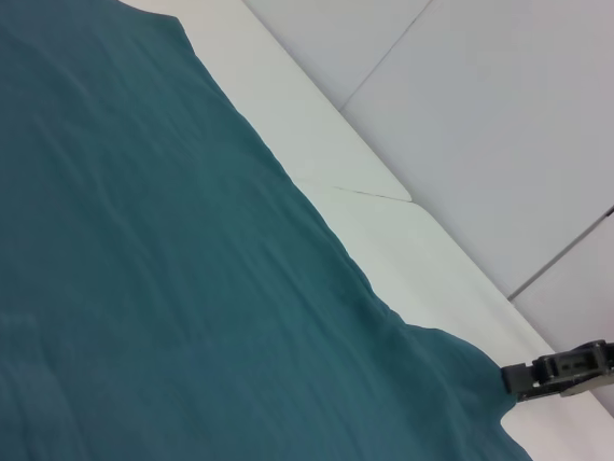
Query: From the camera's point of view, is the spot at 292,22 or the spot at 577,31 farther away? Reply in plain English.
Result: Between the spot at 577,31 and the spot at 292,22, the object deeper in the scene is the spot at 292,22.
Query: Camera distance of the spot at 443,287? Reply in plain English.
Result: Along the camera's viewing axis, the spot at 443,287 is 0.724 m out.
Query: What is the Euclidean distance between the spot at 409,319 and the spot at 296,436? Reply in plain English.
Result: A string stretched from the spot at 409,319 to the spot at 296,436 would measure 0.249 m.
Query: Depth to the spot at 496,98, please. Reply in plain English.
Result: From the lens, the spot at 496,98 is about 0.864 m away.
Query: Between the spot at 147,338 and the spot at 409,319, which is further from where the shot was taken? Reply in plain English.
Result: Looking at the spot at 409,319 and the spot at 147,338, the one further back is the spot at 409,319.
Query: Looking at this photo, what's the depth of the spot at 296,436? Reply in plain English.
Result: From the lens, the spot at 296,436 is about 0.365 m away.
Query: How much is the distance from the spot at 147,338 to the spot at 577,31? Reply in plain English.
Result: As the crow flies, the spot at 147,338 to the spot at 577,31 is 0.689 m.
